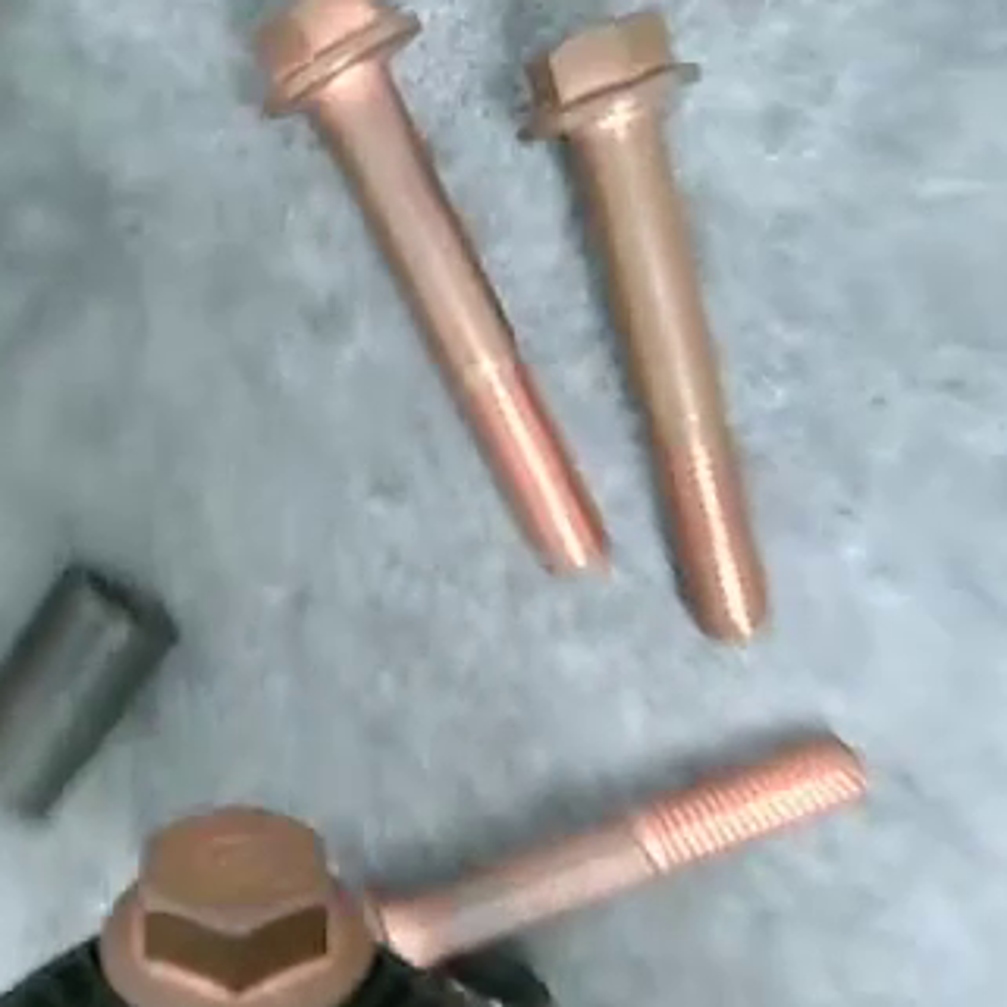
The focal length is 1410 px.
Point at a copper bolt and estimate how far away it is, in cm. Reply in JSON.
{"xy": [603, 89], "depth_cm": 15.9}
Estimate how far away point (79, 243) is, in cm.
18.3
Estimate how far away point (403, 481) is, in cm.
18.8
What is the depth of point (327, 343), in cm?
18.4
